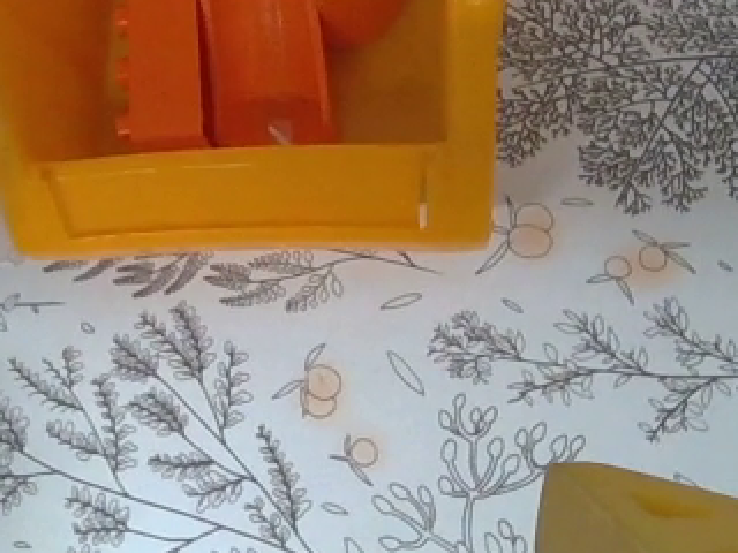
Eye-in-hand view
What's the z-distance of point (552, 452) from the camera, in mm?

Estimated at 237 mm.

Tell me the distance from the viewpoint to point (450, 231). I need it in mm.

Roughly 219 mm.

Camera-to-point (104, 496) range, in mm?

Depth: 243 mm.

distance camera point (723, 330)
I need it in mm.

Maybe 239 mm.

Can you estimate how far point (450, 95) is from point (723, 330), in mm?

I'd say 97 mm.

